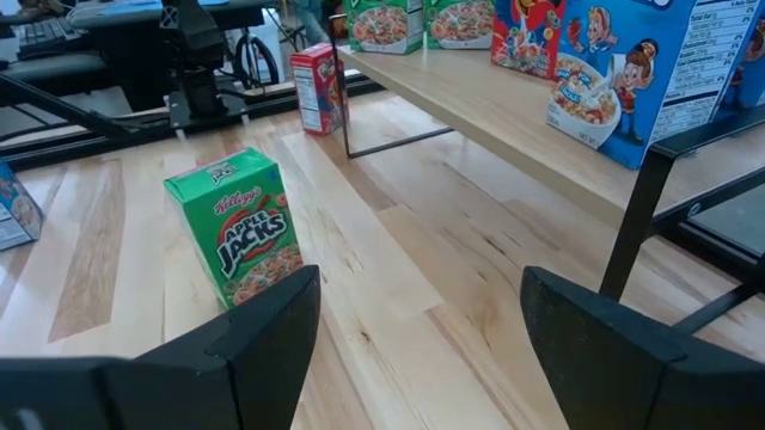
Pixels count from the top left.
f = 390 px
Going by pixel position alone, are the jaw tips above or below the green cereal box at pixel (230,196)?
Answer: The jaw tips appear below the green cereal box at pixel (230,196) in the photo.
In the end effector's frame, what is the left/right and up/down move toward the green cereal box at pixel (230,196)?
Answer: The in-plane displacement from the gripper axis to the green cereal box at pixel (230,196) amounts to 12.2 cm to the left and 2.5 cm down.
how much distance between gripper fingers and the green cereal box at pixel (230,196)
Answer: The fingertips are 20.5 cm from the green cereal box at pixel (230,196).
